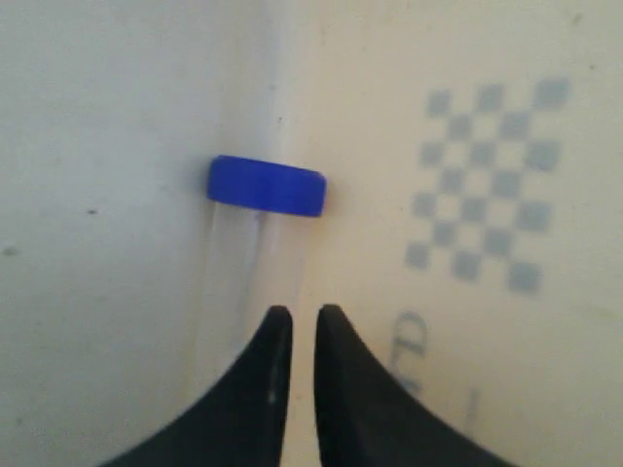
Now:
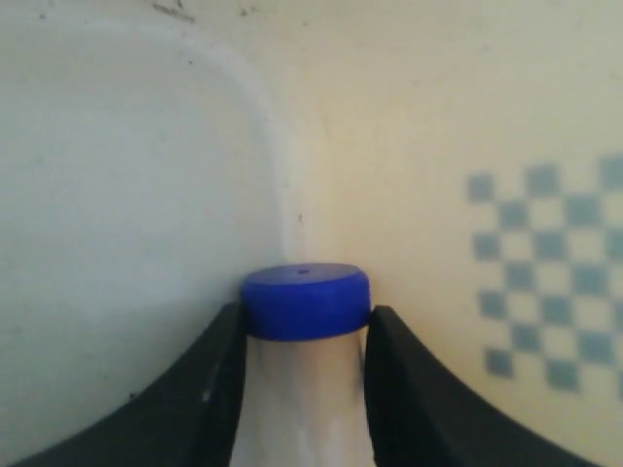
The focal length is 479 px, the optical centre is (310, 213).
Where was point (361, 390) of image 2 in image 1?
on the gripper
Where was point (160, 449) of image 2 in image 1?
on the gripper
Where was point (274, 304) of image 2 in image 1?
moved
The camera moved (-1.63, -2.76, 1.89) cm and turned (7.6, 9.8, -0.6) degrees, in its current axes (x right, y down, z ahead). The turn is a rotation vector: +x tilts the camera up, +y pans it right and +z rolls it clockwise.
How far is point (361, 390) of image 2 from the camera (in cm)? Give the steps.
Match in image 1: it moves with the camera, so can't triangulate
Depth ~ 8.0 cm
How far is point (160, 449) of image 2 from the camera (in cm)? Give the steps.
Match in image 1: it moves with the camera, so can't triangulate
Depth ~ 6.4 cm
